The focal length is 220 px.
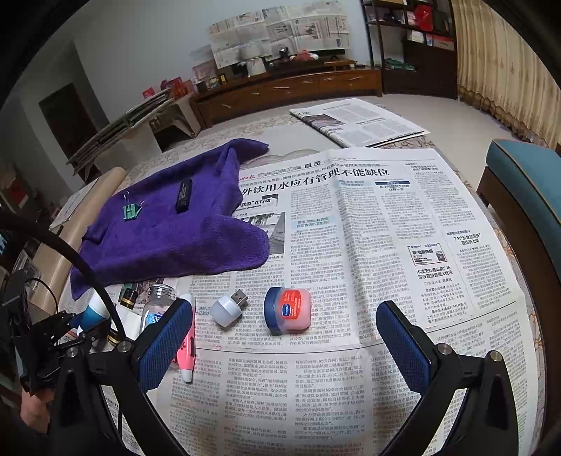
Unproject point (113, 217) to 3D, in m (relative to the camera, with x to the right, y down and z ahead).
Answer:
(-0.364, -0.047, 0.352)

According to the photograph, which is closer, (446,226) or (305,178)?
(446,226)

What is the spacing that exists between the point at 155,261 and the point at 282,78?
79.19 inches

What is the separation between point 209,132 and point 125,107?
146.7 centimetres

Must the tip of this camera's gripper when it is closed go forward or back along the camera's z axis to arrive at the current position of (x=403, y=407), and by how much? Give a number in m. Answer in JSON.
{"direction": "back", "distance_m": 0.030}

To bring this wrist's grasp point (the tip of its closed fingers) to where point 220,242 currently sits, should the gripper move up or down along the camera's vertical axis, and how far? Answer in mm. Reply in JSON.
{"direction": "up", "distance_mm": 34}

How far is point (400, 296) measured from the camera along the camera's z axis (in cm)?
15.3

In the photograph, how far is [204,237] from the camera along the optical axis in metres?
0.200

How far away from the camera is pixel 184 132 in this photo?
179.1 cm

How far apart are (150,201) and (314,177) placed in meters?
0.301

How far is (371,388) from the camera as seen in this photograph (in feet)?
0.389

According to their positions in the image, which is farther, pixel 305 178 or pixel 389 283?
pixel 305 178

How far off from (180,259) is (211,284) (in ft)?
0.140

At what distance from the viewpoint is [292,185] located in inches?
10.86

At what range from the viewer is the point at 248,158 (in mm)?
349

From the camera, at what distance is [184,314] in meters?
0.095

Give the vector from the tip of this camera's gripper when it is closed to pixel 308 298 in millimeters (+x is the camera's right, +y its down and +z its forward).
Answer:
(17, 9, 34)

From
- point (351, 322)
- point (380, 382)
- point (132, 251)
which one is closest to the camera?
point (380, 382)

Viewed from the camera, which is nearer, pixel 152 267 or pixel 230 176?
pixel 152 267

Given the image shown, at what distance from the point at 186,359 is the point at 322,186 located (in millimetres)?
242

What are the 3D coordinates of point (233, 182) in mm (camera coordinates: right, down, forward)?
(-66, -73, 267)

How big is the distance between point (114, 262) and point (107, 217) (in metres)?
0.218

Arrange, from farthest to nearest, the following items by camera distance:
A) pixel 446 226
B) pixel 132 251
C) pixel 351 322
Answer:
pixel 132 251 > pixel 446 226 > pixel 351 322

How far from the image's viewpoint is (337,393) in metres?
0.124

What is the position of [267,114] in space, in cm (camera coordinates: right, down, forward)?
(-15.4, -111.7, 169.0)

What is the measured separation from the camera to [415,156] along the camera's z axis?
0.268 metres

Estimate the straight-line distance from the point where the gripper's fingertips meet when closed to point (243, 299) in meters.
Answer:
0.063
